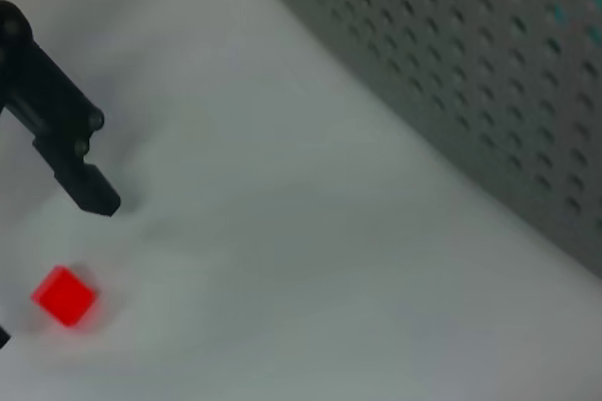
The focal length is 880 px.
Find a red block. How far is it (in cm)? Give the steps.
Location: (65, 296)
Edges: (45, 280), (86, 314)
Apparent size = √((86 - 45)² + (314 - 280)²) = 53 px
Real size ≈ 1.9 cm
Distance = focal length · real size / apparent size = 880 · 1.9 / 53 = 31.5 cm
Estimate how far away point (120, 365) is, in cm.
30.5
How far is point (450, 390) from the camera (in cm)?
26.4
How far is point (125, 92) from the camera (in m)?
0.362
